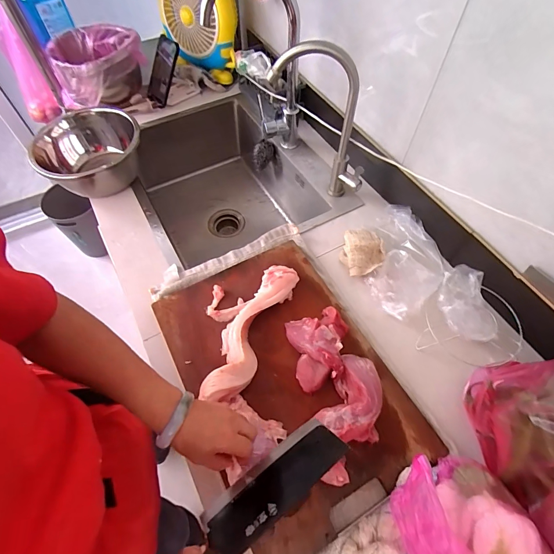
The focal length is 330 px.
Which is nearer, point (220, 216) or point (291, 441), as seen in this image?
point (291, 441)

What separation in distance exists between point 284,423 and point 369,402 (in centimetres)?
13.1

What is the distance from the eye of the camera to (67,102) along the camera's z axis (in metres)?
0.99

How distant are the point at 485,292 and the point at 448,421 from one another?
0.24m

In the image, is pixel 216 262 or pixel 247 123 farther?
pixel 247 123

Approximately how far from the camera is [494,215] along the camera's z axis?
1.846 feet

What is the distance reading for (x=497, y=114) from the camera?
489 mm

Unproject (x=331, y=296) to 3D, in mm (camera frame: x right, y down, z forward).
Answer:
(100, 36, 617)

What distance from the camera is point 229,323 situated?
22.83 inches

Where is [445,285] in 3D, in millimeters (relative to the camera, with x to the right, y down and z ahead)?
(297, 15, 588)

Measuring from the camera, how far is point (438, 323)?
567 millimetres

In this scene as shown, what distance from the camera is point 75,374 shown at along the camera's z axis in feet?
1.18

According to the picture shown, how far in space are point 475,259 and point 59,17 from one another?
1373mm

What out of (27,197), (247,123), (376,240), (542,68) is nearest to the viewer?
(542,68)

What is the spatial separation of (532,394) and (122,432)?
20.18 inches

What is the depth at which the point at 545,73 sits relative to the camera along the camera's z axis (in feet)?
1.34

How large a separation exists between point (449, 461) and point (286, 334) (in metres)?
0.29

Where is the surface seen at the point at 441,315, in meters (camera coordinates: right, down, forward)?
(0.279, 0.064, 0.566)

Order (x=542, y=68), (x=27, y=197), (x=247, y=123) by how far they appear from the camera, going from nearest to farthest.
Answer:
(x=542, y=68), (x=247, y=123), (x=27, y=197)

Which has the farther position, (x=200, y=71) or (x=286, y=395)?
(x=200, y=71)

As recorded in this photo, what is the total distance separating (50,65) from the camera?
3.076 ft

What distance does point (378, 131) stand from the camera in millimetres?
697

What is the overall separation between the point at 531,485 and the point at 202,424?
0.41 metres
